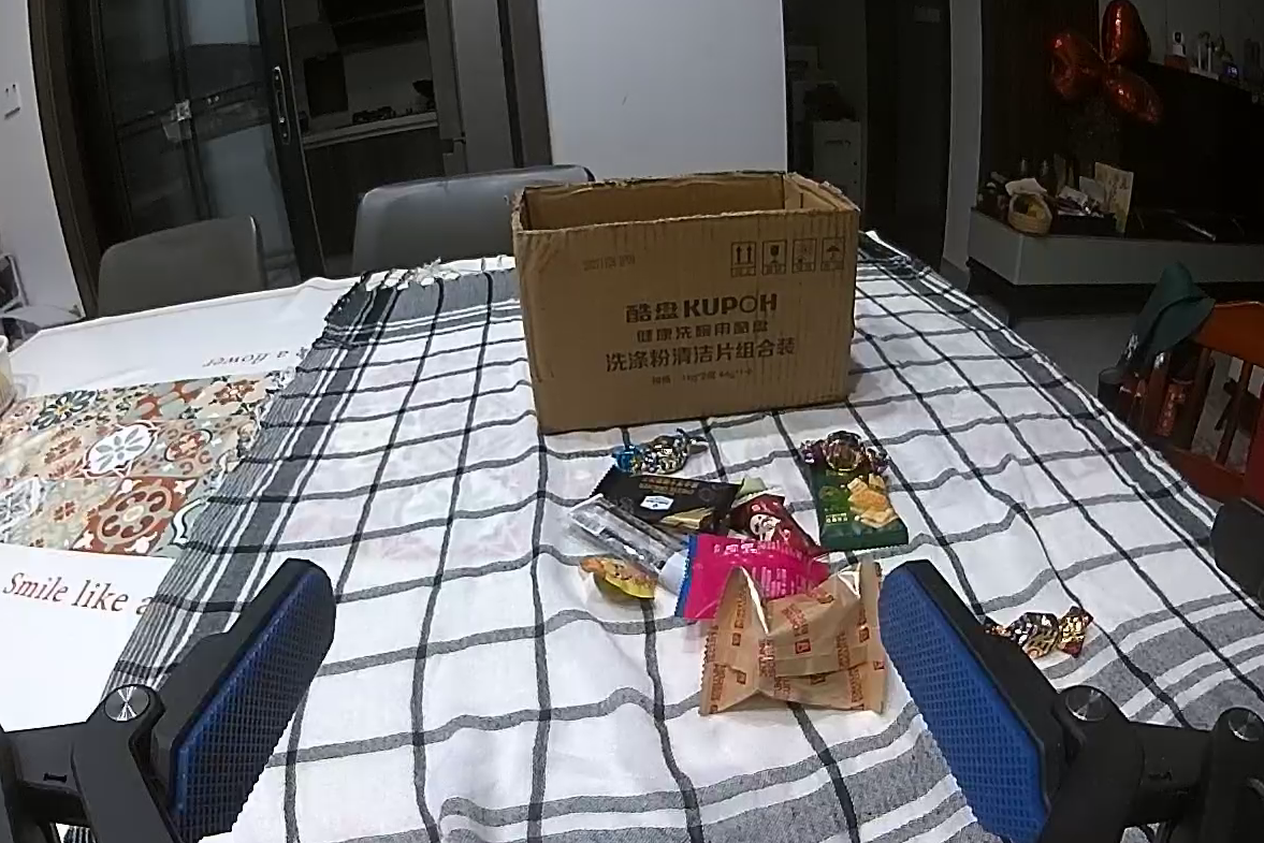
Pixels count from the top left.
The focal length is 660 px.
[request] What depth does the camera see the checked tablecloth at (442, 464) at?
[reply] 452 mm
[request] Say how far the green pack at (855, 506) is from the pink pack at (749, 573).
[reply] 117 mm
[request] Can I get the width of the open cardboard box?
[reply] 228 mm
[request] At what distance from the camera does the open cardboard box appear?
[reply] 431 mm
[request] Is it the pink pack at (749, 573) or the black pack at (667, 494) that's farther from the camera?
[reply] The black pack
